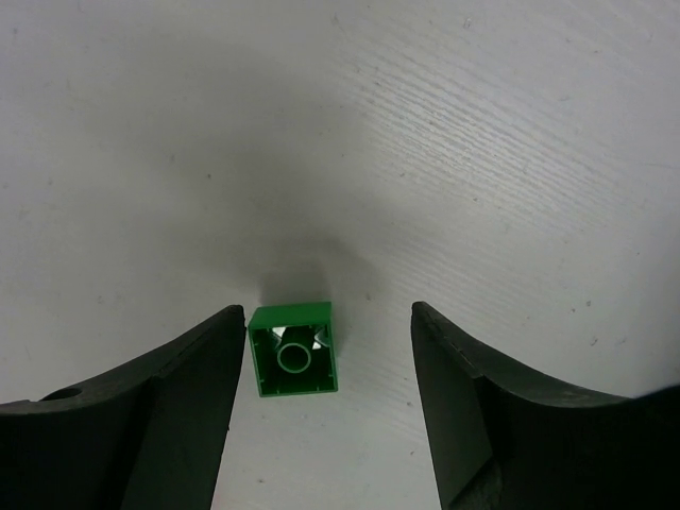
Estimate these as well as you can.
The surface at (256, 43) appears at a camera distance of 6 inches.
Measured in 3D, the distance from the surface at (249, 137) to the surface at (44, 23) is 3 inches.
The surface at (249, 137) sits 6 inches from the camera.
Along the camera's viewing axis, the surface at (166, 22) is 6 inches out.
